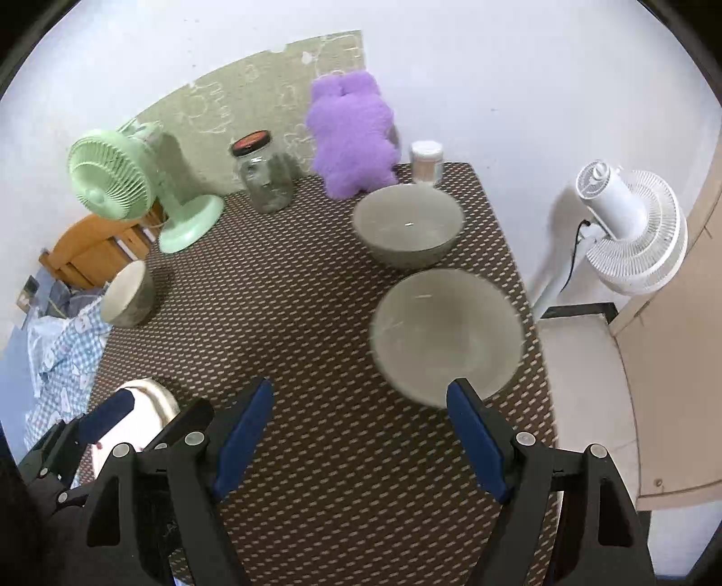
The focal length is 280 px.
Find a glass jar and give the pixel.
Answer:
(264, 173)

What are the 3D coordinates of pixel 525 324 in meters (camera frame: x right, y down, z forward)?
(0.190, 0.021, 0.275)

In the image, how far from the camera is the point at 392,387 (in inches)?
10.32

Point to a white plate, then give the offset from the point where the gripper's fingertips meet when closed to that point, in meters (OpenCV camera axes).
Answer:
(144, 405), offset (-0.242, 0.076, 0.102)

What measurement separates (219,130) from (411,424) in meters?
0.59

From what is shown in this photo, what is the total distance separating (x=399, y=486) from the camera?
0.21 m

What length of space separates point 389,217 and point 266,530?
38.1 centimetres

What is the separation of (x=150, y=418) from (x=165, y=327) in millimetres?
168

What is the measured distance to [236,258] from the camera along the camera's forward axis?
406 mm

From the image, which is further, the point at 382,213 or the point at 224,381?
the point at 382,213

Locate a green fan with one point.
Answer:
(131, 185)

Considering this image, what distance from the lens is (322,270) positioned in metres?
0.36

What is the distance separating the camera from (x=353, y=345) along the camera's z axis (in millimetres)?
293

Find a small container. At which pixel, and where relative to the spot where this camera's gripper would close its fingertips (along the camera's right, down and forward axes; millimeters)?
[427,160], offset (108, -266, 257)

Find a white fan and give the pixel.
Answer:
(632, 230)

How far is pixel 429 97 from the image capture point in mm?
379

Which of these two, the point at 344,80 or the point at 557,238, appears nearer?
the point at 344,80

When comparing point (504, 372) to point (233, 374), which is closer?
point (504, 372)

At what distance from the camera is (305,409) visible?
0.26m

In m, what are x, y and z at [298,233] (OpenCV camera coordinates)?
(-0.091, -0.111, 0.411)

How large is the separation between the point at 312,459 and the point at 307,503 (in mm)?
46

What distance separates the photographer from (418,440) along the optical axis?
22.9 centimetres

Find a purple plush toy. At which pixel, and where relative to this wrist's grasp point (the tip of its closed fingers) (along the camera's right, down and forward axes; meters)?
(354, 131), offset (-0.006, -0.301, 0.232)
